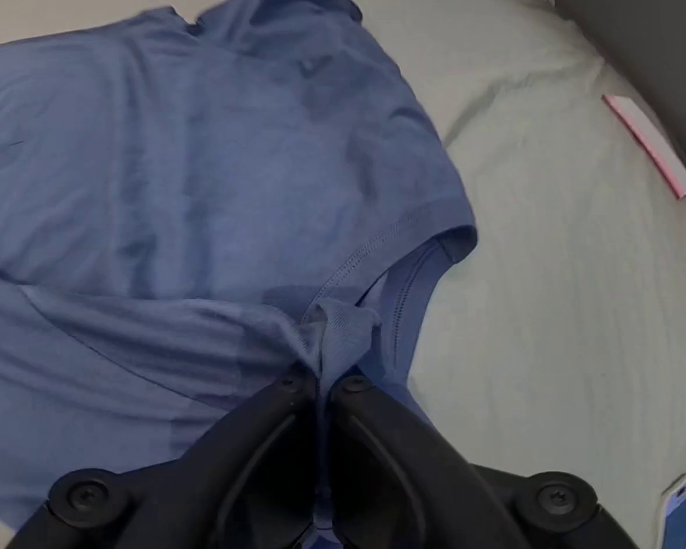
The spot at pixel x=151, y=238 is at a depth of 15.0 cm.
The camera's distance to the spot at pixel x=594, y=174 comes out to 26.7 cm.
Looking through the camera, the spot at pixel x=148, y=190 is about 16.1 cm away.
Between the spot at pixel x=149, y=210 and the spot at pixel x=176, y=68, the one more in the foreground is the spot at pixel x=149, y=210.
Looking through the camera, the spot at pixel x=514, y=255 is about 20.0 cm away.
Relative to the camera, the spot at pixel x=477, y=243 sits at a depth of 18.8 cm.
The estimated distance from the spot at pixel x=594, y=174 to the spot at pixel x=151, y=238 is 38.7 cm.
